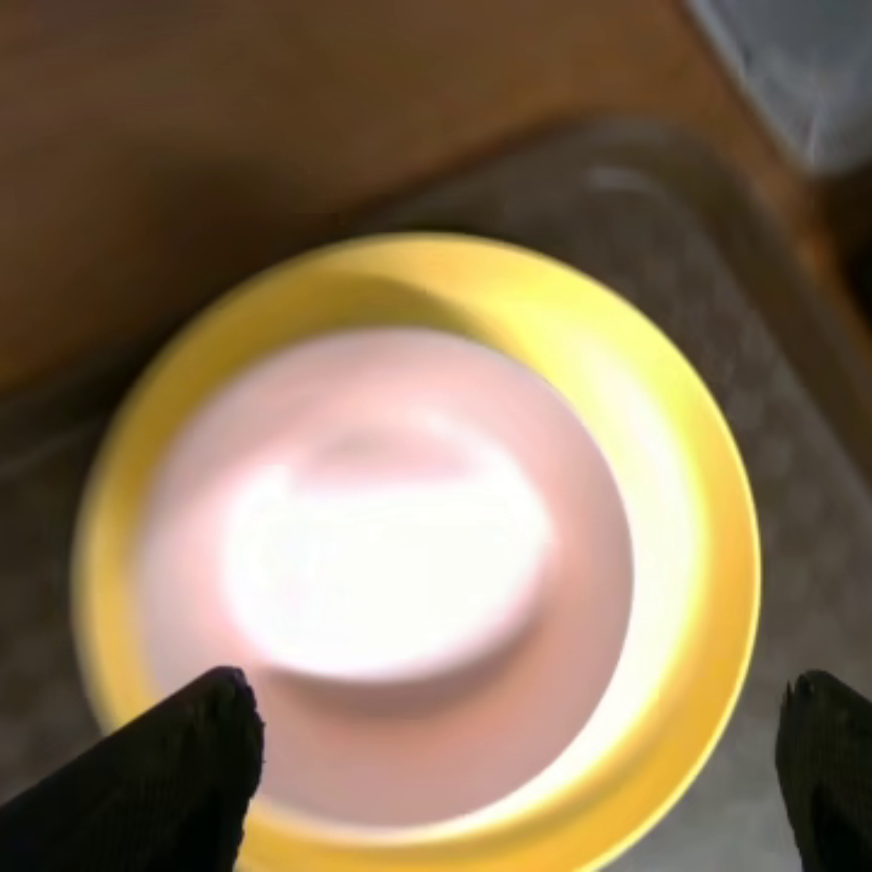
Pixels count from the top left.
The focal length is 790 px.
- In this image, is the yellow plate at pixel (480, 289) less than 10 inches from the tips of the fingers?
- yes
